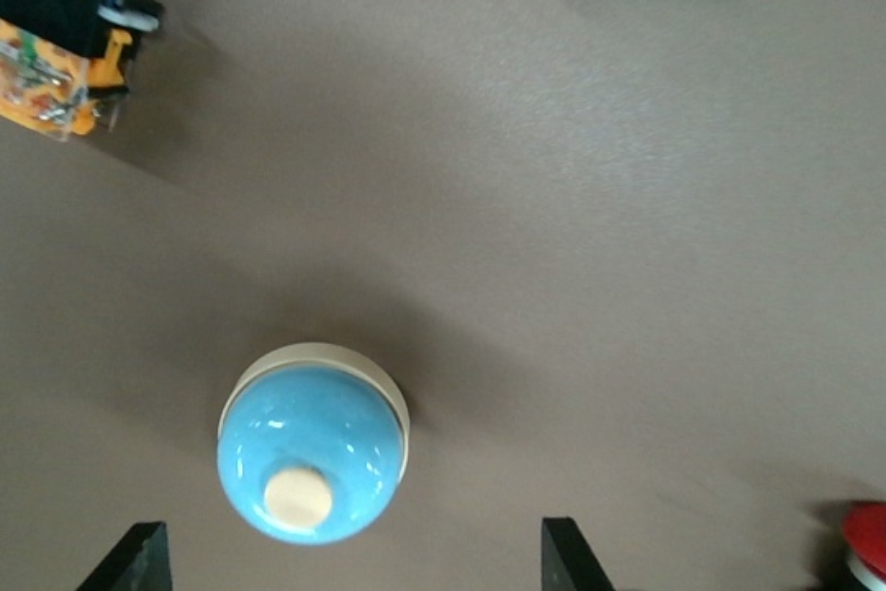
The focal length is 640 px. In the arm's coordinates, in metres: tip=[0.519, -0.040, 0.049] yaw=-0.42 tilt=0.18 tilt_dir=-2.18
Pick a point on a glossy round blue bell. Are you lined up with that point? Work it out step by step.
Glossy round blue bell: pixel (315, 416)
Where the gripper would land: (361, 486)
Gap right in the image ≈ -0.013 m
Gap up in the image ≈ 0.020 m
Image right, in the arm's axes = (cos(yaw), sin(yaw)) = (cos(-0.42), sin(-0.42)) = (0.913, -0.408)
Image up, in the arm's axes = (-sin(yaw), cos(yaw)) = (0.408, 0.913)
Move = gap right × image right + gap up × image up = -0.013 × (0.913, -0.408) + 0.020 × (0.408, 0.913) = (-0.004, 0.024) m
New position = tip + move = (0.519, -0.040) + (-0.004, 0.024) = (0.515, -0.016) m
Distance to move = √((-0.004)² + 0.024²) = 0.024 m
Lined up (within 0.02 m)? 0.024 ≥ 0.02, so no
